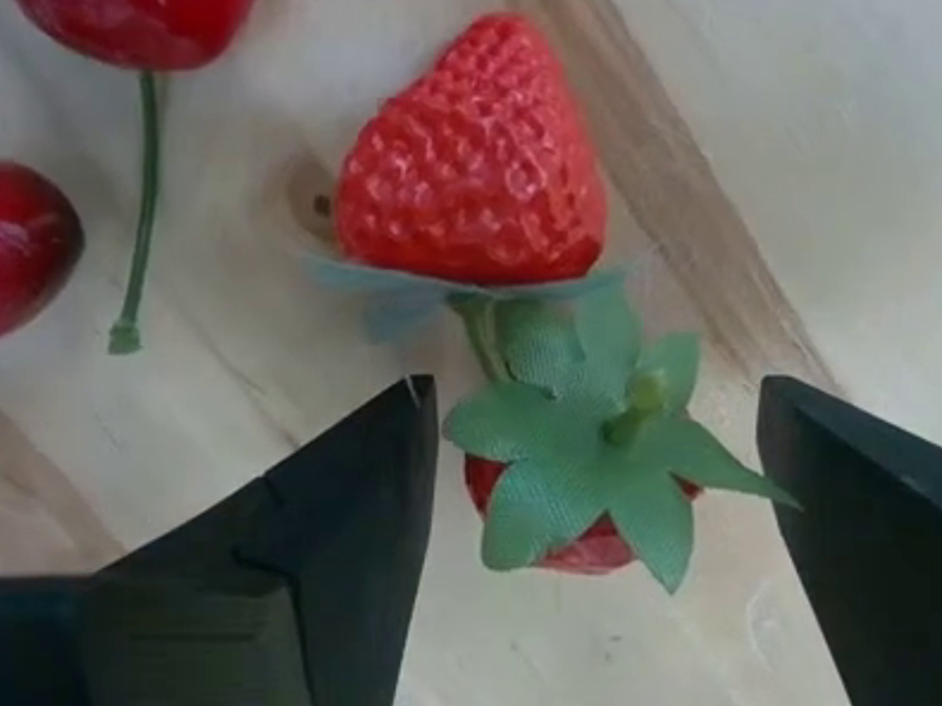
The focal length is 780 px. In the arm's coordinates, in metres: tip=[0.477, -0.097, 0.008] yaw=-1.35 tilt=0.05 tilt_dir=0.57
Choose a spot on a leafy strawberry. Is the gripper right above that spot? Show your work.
Leafy strawberry: at (585, 482)
Where the gripper would land: (619, 412)
Gap right in the picture ≈ -0.006 m
Gap up in the picture ≈ -0.002 m
Picture right, in the arm's axes = (cos(yaw), sin(yaw)) = (cos(-1.35), sin(-1.35)) = (0.219, -0.976)
Picture up, in the arm's axes = (-sin(yaw), cos(yaw)) = (0.976, 0.219)
Move = gap right * picture right + gap up * picture up = -0.006 * (0.219, -0.976) + (-0.002) * (0.976, 0.219) = (-0.003, 0.005) m
Target = tip + move = (0.477, -0.097) + (-0.003, 0.005) = (0.474, -0.092) m
Length of the move = sqrt((-0.003)^2 + 0.005^2) = 0.006 m
Lined up (within 0.02 m)? 0.006 < 0.02, so yes
